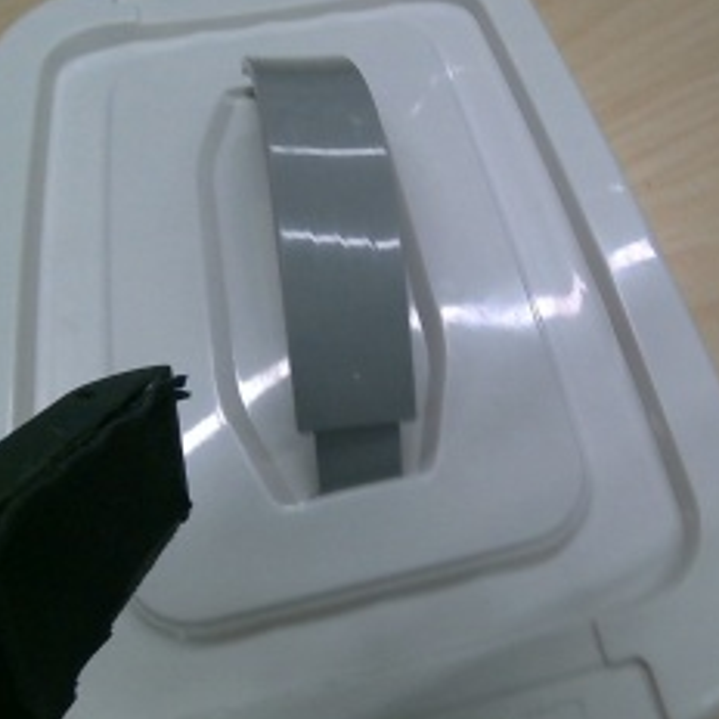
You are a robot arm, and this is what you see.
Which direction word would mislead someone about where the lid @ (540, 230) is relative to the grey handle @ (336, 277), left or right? Left.
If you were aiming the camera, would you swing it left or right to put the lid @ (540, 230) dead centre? Right.
